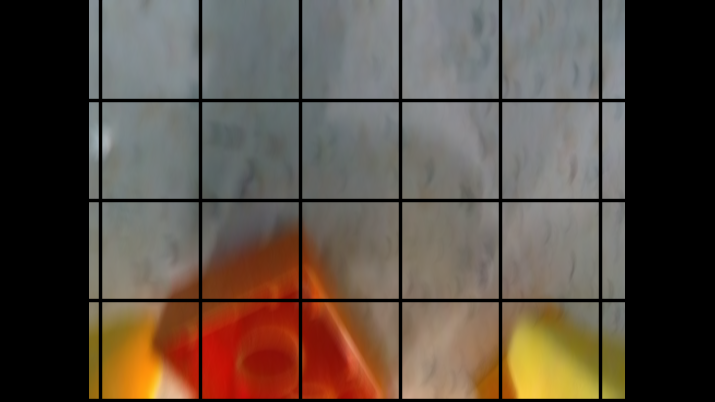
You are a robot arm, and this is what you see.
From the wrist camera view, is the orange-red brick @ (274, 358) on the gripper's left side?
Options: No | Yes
Yes
